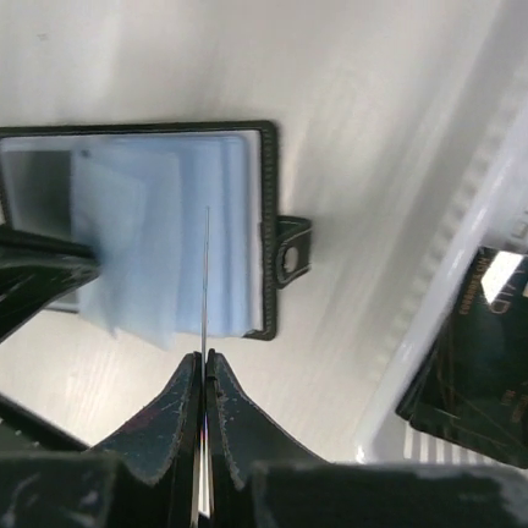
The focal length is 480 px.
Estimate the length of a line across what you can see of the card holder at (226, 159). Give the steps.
Physical span ≈ 11.2 cm
Edges: (148, 123), (154, 342)
Span in pixels = sqrt((154 - 148)^2 + (342 - 123)^2) = 219 px
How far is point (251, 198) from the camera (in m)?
0.21
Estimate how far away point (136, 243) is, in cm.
23.9
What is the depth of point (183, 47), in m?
0.20
